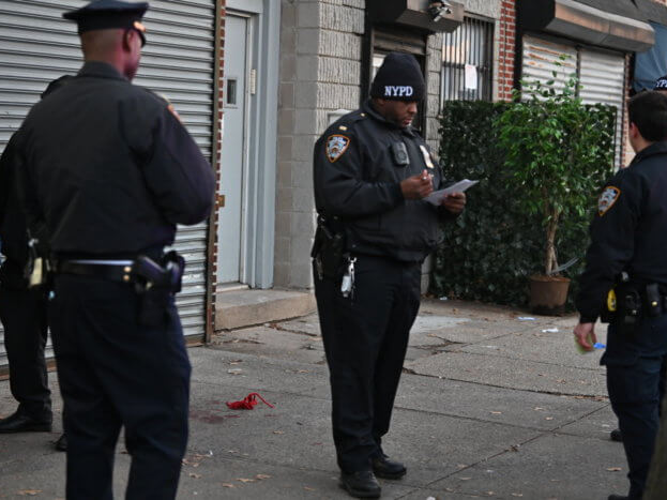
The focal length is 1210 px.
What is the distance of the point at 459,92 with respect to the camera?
1314 cm

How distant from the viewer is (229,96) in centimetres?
1032

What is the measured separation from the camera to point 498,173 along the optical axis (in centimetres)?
1202

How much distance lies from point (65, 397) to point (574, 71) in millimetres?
12884

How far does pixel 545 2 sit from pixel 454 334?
17.6ft

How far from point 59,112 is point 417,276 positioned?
220cm

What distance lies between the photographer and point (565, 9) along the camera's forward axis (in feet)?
47.1

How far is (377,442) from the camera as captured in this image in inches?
231

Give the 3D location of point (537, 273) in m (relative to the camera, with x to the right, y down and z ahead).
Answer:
(2.02, 0.23, 11.96)

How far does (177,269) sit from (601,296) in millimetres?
1944

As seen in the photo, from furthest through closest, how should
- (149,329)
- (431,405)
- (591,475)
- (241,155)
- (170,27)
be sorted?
(241,155) > (170,27) > (431,405) > (591,475) > (149,329)

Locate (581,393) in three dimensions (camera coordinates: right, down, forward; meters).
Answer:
(1.66, 0.96, 8.07)

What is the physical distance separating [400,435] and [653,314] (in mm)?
2007

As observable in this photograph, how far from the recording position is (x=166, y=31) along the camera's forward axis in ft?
28.8

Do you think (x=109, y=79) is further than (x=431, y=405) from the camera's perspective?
No

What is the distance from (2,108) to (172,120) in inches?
151

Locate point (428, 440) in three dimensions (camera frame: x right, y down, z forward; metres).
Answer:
(0.52, 1.04, 6.58)

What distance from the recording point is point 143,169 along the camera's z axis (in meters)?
4.00

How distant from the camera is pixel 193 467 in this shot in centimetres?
588

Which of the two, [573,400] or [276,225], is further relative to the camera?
[276,225]

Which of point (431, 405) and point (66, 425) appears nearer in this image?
point (66, 425)

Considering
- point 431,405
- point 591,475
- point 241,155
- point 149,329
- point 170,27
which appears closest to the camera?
point 149,329

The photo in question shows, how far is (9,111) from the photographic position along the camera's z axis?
24.9ft
